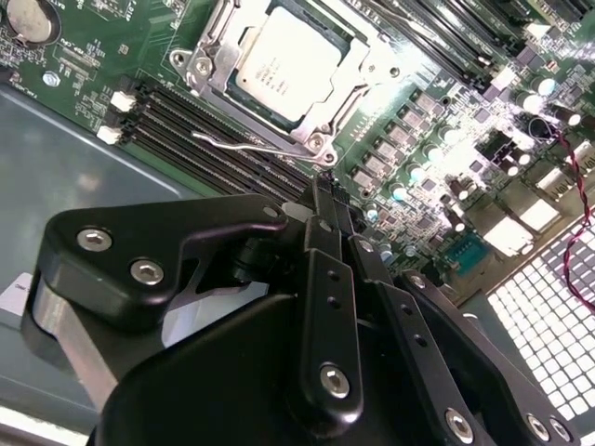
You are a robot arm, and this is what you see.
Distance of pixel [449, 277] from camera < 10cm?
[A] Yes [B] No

[B] No

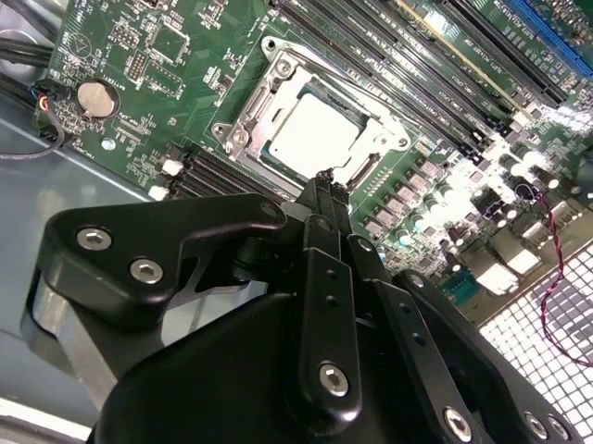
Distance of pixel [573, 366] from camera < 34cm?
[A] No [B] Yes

[B] Yes

